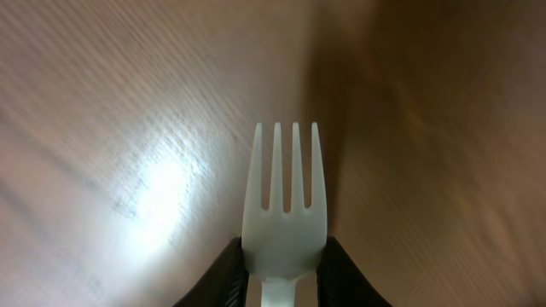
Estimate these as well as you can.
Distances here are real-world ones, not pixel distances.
Q: Please compute the straight-line distance between the point at x=504, y=225 and the point at x=467, y=111.
A: 0.102 m
Q: Compare the depth of the point at x=83, y=244 and the point at x=194, y=21. Which is farther?
A: The point at x=83, y=244
Q: Figure out whether the point at x=467, y=111 or the point at x=489, y=281 is nearer the camera.
A: The point at x=467, y=111
Q: Give me the range from the camera to the point at x=362, y=202.
A: 0.203 m
Q: Quick one: depth of the point at x=389, y=153?
A: 0.192 m
Q: Are the camera and the point at x=504, y=225 less than 0.43 m apart?
A: Yes
Q: How distant is the point at x=194, y=21 from the point at x=389, y=153?
A: 0.152 m
Q: I'm wondering how far the point at x=83, y=244 is from the point at x=489, y=281.
A: 0.324 m
